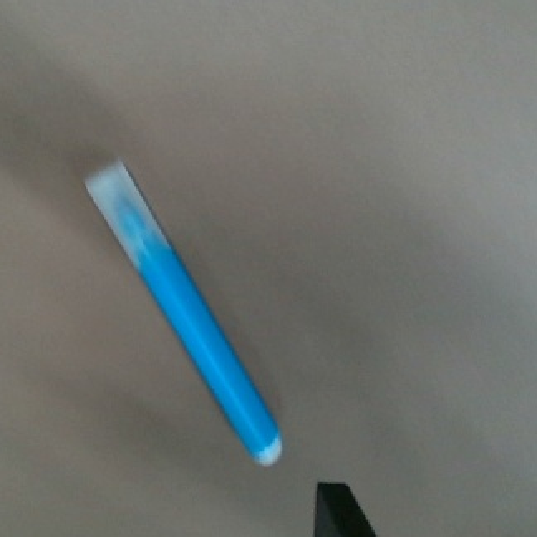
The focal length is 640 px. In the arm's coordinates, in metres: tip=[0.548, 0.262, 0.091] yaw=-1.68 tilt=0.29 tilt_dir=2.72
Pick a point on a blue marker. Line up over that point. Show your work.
Blue marker: pixel (189, 320)
Spot straight below the gripper: (168, 324)
Gap right in the image ≈ 0.008 m
Gap up in the image ≈ 0.007 m
Image right, in the arm's axes = (cos(yaw), sin(yaw)) = (cos(-1.68), sin(-1.68)) = (-0.109, -0.994)
Image up, in the arm's axes = (-sin(yaw), cos(yaw)) = (0.994, -0.109)
Move = gap right · image right + gap up · image up = 0.008 · (-0.109, -0.994) + 0.007 · (0.994, -0.109) = (0.006, -0.009) m
Target = tip + move = (0.548, 0.262) + (0.006, -0.009) = (0.554, 0.253) m
Distance to move = √(0.006² + (-0.009)²) = 0.011 m
Lined up to begin with (within 0.02 m)? 0.011 < 0.02, so yes
